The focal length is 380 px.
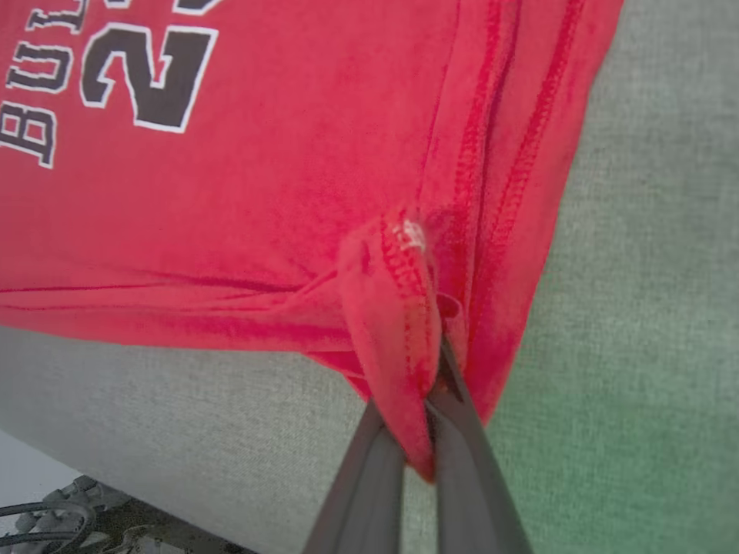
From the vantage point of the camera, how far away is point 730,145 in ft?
0.297

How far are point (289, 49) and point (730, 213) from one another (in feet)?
0.494

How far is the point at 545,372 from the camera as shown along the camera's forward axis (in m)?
0.108

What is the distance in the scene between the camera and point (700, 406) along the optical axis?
9.0 cm

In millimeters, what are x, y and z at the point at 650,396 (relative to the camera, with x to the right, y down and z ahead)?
(77, 33, 95)

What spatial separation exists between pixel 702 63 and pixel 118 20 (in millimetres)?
229

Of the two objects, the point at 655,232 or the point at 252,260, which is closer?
the point at 655,232

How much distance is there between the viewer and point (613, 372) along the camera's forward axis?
0.099 meters

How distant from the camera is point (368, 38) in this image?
128 millimetres

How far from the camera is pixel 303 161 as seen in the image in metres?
0.133

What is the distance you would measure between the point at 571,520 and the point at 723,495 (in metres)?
0.040

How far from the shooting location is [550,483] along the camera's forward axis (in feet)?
0.346

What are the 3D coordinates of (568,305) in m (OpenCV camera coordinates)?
(0.057, 0.008, 0.102)

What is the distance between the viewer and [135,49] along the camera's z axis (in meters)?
0.171

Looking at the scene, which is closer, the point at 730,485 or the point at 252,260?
the point at 730,485

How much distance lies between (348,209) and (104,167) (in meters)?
0.121

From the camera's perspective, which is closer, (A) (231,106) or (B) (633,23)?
(B) (633,23)

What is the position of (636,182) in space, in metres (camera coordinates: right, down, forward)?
(0.076, -0.027, 0.099)

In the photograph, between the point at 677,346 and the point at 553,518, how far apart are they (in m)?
0.061

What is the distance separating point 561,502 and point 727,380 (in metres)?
0.057

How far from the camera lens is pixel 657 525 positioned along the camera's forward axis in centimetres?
9.3
